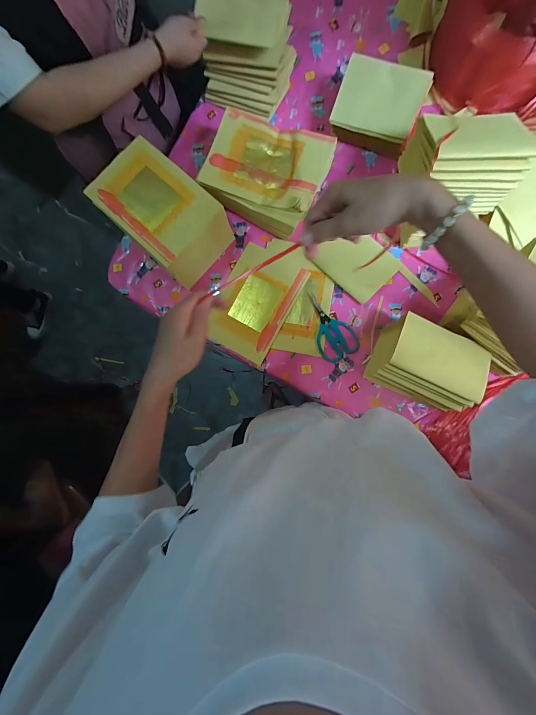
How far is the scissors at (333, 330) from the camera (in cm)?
66.4
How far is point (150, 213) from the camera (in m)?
0.577
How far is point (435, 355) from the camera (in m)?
0.537
